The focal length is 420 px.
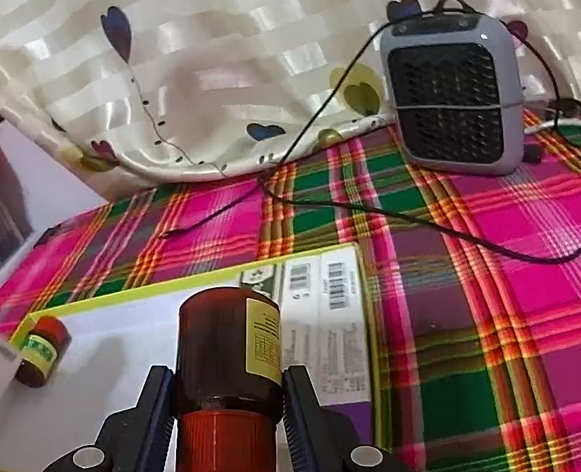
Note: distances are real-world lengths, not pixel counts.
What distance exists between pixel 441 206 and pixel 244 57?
24.3 centimetres

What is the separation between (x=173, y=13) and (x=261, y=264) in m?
0.268

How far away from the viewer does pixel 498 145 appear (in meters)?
0.299

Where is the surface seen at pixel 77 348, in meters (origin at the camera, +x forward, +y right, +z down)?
(0.293, -0.169, 0.089)

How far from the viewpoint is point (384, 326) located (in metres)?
0.234

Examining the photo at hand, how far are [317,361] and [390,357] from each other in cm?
5.5

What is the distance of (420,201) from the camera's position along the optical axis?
33.0 cm

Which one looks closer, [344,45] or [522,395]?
[522,395]

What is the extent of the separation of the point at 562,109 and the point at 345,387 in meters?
0.422

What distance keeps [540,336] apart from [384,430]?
0.321 ft

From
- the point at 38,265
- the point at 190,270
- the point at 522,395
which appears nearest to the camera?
the point at 522,395

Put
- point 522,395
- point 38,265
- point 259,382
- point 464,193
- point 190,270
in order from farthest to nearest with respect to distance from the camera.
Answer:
point 38,265 > point 190,270 > point 464,193 > point 522,395 > point 259,382

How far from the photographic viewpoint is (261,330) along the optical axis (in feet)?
0.383

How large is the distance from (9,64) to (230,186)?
0.348 meters

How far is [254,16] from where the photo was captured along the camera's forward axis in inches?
16.04

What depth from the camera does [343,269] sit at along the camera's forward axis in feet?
0.742

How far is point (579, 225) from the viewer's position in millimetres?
243

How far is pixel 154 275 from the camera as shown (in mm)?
357

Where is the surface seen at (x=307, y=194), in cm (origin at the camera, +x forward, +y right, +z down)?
(39.7, 1.6, -3.9)

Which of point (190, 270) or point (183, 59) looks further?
point (183, 59)

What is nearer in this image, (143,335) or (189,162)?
(143,335)

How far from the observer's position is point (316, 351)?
0.187 metres

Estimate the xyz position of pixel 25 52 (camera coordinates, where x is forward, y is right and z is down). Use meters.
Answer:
(0.418, -0.327, -0.246)
